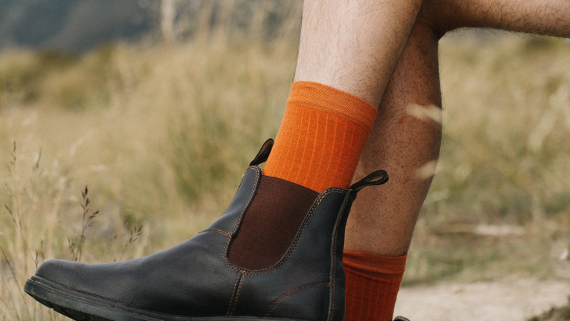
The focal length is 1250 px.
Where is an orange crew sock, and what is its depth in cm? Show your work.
Position in the image: (320, 136)
Endpoints: (293, 182), (347, 93)
Size in the image = √((347 - 293)² + (182 - 93)²) = 104 px
Actual size ≈ 9.9 cm
Distance from the camera = focal length × actual size / size in the image = 1250 × 9.9 / 104 = 119.0 cm
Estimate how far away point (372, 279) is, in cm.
129.7
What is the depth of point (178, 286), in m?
1.142
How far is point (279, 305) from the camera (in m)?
1.143
